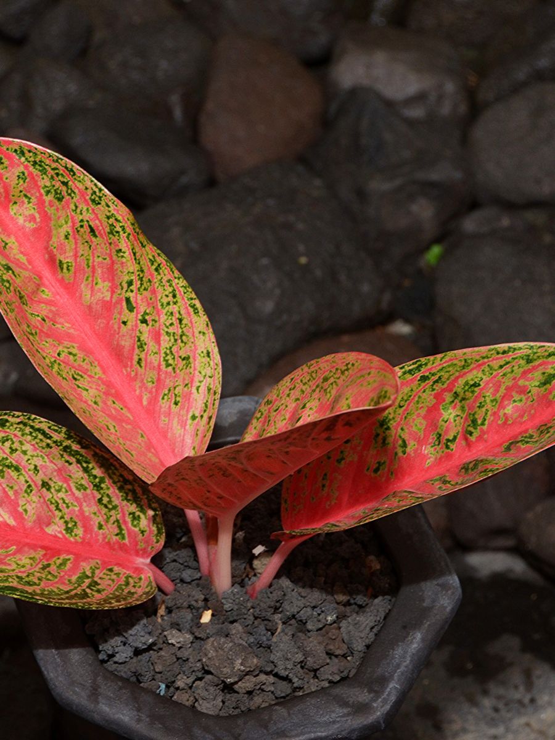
From where this photo was taken, how far away is the green speckled leaf at <284, 432> in inches?
Answer: That's 25.3 inches.
